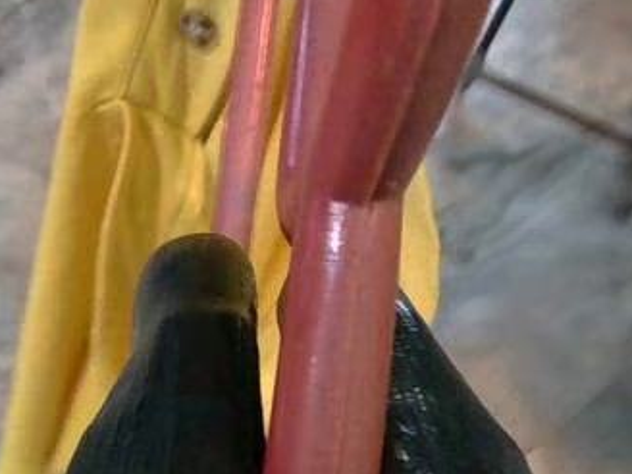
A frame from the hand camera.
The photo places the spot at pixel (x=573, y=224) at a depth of 118.6 centimeters.
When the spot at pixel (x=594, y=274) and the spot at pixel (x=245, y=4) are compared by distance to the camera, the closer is the spot at pixel (x=245, y=4).
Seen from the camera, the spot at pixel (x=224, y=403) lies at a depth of 6.5 centimeters.
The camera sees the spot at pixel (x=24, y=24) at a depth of 115.6 centimeters.
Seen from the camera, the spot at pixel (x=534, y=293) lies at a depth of 107.5 centimeters.
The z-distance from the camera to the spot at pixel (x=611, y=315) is 108.6 centimeters.
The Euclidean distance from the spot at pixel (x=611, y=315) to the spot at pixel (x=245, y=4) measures 103.1 centimeters.
